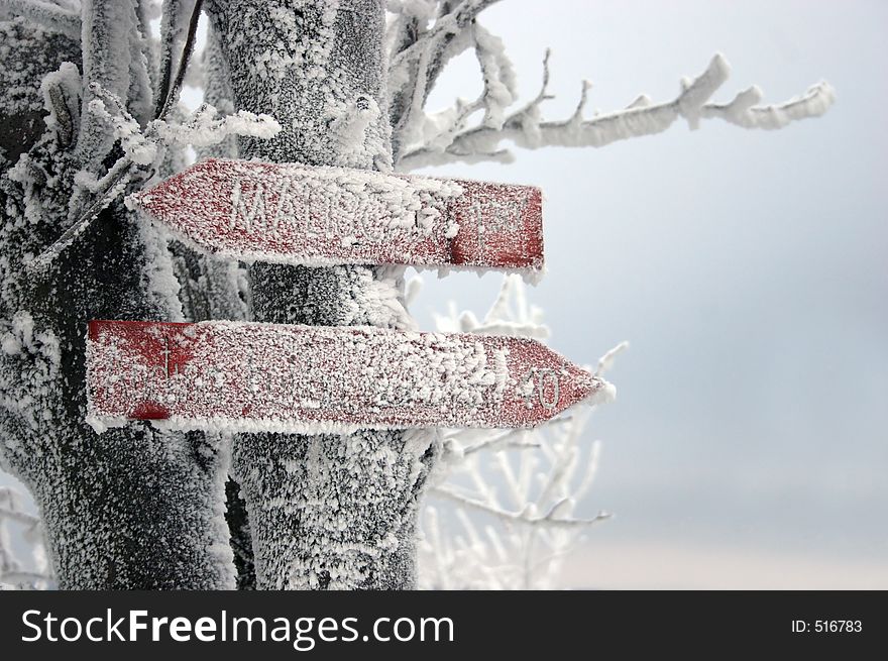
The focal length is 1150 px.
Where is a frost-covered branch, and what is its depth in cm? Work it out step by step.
Location: (616, 120)
Edges: (401, 156), (834, 93)
Span in the image = √((834 - 401)² + (156 - 93)²) = 438 px
True span ≈ 47.0 cm
Depth = focal length × true span / span in the image = 1150 × 47.0 / 438 = 123.4 cm
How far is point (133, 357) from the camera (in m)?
0.837
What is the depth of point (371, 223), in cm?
86.5
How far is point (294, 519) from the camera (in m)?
0.887
